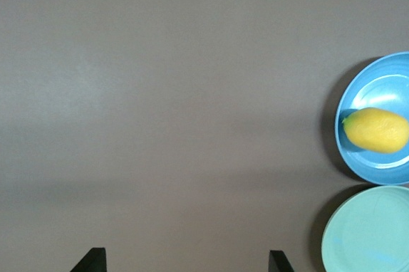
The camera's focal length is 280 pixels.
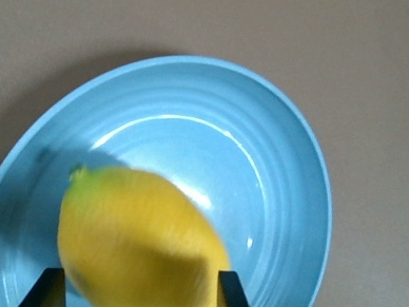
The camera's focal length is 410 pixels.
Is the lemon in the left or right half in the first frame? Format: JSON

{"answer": "right"}

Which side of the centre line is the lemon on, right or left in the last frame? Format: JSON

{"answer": "left"}

